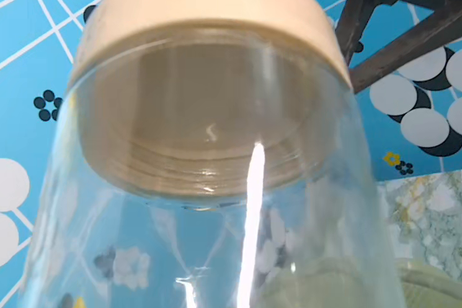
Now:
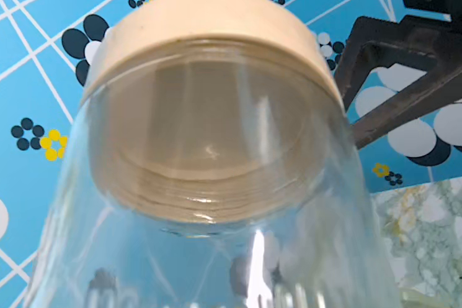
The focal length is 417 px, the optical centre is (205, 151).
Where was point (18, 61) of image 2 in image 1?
[42, 35]
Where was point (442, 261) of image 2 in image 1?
[448, 248]
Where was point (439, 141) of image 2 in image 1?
[452, 132]
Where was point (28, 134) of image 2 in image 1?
[50, 106]
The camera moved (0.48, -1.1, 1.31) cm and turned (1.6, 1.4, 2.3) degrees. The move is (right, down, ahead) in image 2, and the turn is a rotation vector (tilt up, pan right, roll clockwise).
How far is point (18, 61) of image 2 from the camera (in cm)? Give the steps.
In image 1: (42, 35)
Lens distortion: small, but non-square pixels can throw off triangulation
Estimated depth: about 50.4 cm
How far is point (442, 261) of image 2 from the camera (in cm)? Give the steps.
In image 1: (448, 248)
Lens distortion: small, but non-square pixels can throw off triangulation
Estimated depth: about 58.6 cm
